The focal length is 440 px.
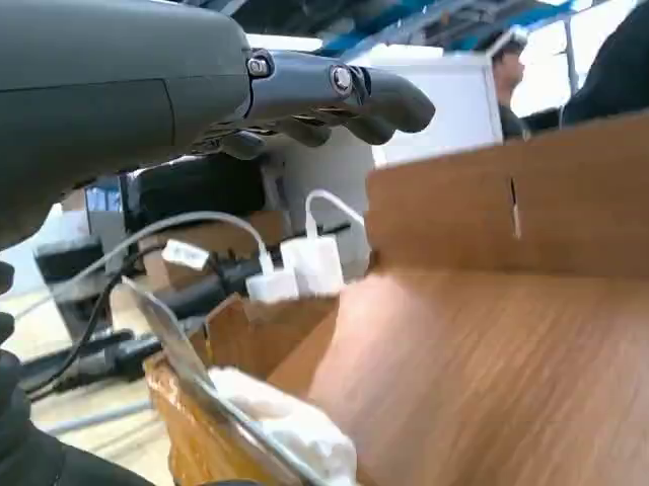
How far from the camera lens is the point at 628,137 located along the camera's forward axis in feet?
0.570

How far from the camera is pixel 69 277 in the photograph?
0.579m

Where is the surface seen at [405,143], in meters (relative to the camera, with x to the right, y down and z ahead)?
(0.078, -0.098, 0.435)

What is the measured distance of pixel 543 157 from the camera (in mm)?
198

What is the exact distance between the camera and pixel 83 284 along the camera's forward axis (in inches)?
23.21

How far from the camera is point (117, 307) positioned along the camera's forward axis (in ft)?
2.174

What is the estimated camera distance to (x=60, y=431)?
294 mm

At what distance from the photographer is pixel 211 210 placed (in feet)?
2.361

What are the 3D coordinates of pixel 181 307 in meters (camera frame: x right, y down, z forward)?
(-0.161, 0.072, 0.486)

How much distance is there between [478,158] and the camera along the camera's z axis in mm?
222

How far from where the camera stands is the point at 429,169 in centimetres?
24.4
